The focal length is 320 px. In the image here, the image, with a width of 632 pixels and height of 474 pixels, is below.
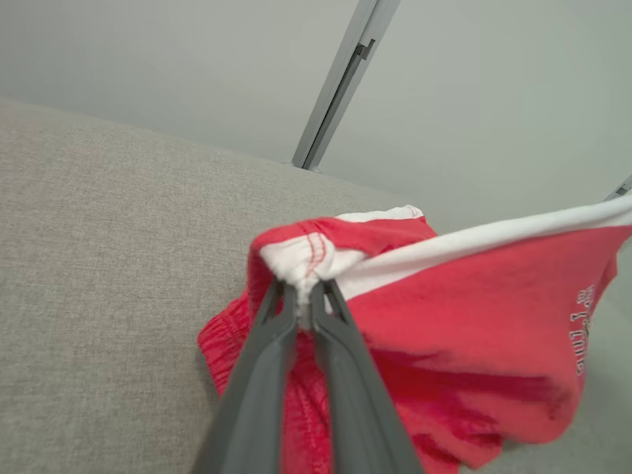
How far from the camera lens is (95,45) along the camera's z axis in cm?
43.3

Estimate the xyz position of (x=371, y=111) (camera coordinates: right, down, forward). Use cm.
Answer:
(10.7, -24.9, 63.8)

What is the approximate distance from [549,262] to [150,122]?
0.574 metres

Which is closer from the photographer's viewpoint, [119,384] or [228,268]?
[119,384]

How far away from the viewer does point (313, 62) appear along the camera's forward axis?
0.538 m

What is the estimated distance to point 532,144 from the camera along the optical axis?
0.795 metres

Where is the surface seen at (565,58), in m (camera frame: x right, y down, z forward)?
(0.518, -0.371, 0.655)

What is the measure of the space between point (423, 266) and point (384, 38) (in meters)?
0.557

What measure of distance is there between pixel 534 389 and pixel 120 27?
0.595m

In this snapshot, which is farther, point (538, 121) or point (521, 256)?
point (538, 121)

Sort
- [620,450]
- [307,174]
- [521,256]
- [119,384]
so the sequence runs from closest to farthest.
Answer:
[119,384] → [521,256] → [620,450] → [307,174]

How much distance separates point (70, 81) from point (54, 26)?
7.5 cm

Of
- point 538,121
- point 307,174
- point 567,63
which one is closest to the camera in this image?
point 307,174

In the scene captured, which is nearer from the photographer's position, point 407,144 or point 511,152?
point 407,144

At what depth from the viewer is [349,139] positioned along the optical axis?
2.197 ft

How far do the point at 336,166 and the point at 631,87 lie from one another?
735 mm

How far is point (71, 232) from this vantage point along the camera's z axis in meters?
0.166

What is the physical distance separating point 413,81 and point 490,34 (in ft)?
0.523

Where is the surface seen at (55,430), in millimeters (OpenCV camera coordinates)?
(-89, 66, 107)

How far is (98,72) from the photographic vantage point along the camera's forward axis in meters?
0.458

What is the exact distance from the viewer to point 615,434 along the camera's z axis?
24.1 centimetres

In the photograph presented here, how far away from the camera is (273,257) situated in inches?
3.61

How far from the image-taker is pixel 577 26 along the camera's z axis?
61.4cm
